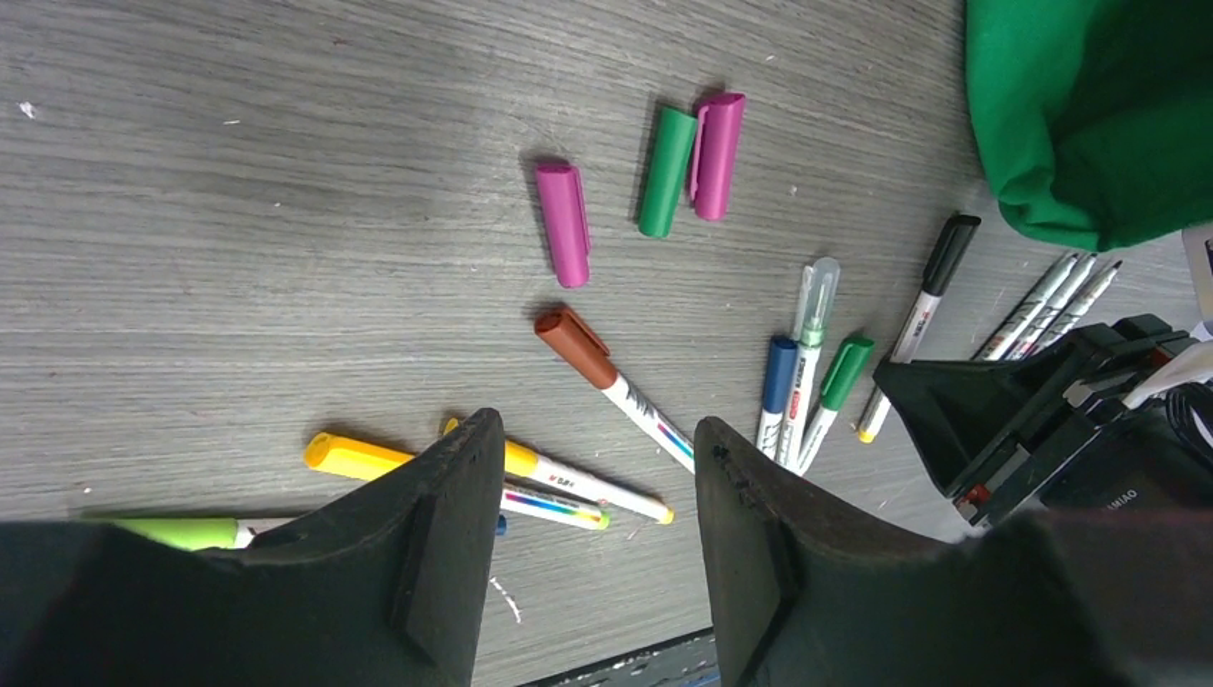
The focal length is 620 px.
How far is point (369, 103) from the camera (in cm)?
15.6
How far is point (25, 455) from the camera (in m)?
0.164
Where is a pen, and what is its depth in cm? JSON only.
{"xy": [562, 329], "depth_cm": 21.1}
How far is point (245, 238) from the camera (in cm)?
16.0
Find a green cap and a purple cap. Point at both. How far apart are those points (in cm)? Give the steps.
Green cap: at (675, 122), depth ~ 18.8 cm
Purple cap: at (721, 110), depth ~ 19.3 cm
Difference across the image ~ 1.6 cm
Depth difference = 19.3 - 18.8 = 0.5 cm
Distance = sqrt(difference across the image**2 + depth difference**2) = sqrt(1.6**2 + 0.5**2) = 1.7 cm
